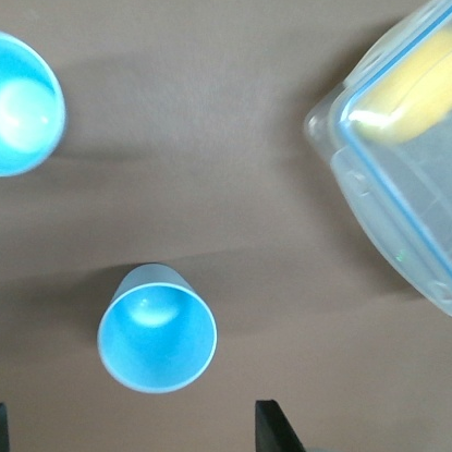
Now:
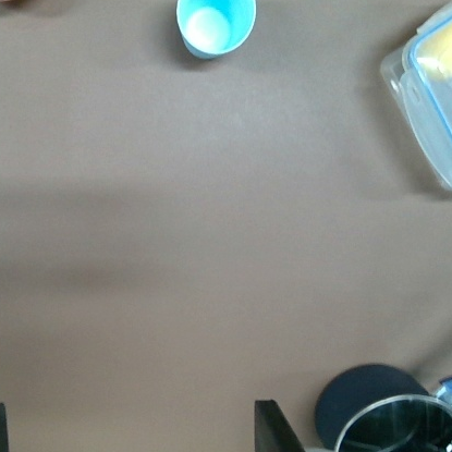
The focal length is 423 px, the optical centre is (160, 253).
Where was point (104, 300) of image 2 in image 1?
out of view
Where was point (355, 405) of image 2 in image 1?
out of view
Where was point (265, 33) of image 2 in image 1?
[119, 101]
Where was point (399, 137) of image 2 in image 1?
[349, 222]
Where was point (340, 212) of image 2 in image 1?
[280, 337]
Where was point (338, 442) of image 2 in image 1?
out of view
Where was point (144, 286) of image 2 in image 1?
out of view
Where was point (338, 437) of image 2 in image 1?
out of view
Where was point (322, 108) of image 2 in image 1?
[228, 198]
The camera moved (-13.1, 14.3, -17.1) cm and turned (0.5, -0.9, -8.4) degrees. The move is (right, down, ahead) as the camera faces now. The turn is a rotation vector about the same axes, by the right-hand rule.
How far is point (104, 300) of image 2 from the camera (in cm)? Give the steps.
Match in image 1: out of view, so can't triangulate
Depth by eye ≈ 56.7 cm
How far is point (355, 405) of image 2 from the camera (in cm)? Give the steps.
Match in image 1: out of view, so can't triangulate
Depth by eye ≈ 53.0 cm
